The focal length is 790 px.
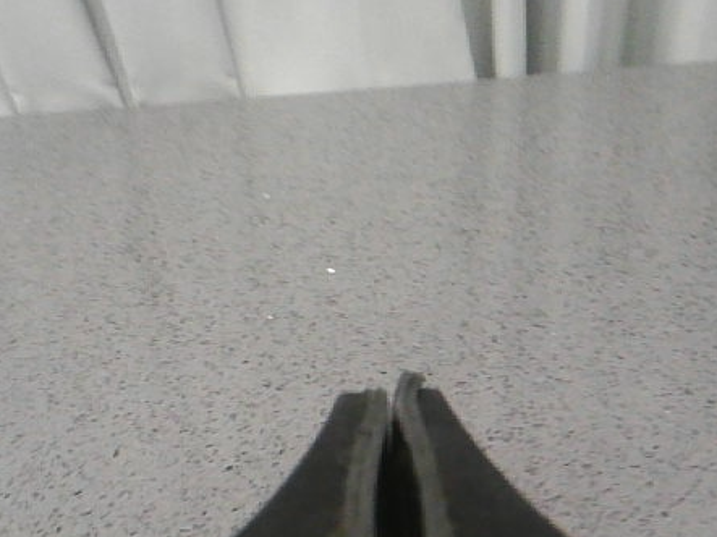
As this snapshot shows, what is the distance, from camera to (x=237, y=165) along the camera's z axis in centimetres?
55.1

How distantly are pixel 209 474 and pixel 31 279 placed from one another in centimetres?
19.5

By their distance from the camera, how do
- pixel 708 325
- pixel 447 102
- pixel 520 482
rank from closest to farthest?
pixel 520 482 → pixel 708 325 → pixel 447 102

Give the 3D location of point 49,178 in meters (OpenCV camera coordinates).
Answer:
(-0.212, -0.062, 0.555)

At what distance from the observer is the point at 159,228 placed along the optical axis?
48.4cm

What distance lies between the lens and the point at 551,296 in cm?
39.3

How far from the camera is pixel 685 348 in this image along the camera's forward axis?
0.351 m

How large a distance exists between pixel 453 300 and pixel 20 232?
274mm

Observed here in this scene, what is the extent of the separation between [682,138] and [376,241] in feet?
0.787

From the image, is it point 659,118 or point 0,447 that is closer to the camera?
point 0,447

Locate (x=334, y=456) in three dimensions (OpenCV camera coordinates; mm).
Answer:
(-3, 23, 96)

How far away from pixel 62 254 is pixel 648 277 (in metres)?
0.325

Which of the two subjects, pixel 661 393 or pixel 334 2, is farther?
pixel 334 2

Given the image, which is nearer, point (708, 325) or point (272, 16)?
point (708, 325)

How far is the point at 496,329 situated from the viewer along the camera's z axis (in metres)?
0.373

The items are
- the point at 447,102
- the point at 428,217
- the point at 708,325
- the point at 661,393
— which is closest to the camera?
the point at 661,393

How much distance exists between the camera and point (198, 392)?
35.3cm

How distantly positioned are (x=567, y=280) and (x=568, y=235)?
0.153 feet

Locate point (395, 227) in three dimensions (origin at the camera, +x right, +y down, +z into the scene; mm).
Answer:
(22, -24, 464)

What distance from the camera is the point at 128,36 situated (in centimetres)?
62.2

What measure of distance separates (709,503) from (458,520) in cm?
23.7

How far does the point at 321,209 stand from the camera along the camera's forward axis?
488 millimetres

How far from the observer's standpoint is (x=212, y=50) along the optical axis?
636mm
